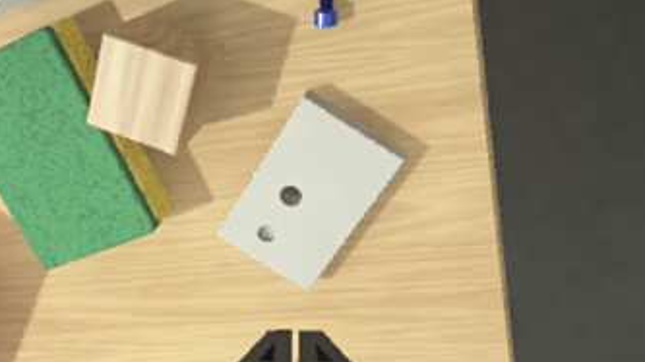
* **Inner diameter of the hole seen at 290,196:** 0.4 inches
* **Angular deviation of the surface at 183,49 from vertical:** 1 degree
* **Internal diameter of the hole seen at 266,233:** 0.3 inches
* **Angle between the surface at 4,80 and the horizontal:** 0 degrees
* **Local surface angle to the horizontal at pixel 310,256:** 0 degrees
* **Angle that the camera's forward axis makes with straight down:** 24 degrees
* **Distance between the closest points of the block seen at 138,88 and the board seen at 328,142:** 1.1 inches
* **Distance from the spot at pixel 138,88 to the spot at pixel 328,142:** 3.0 inches
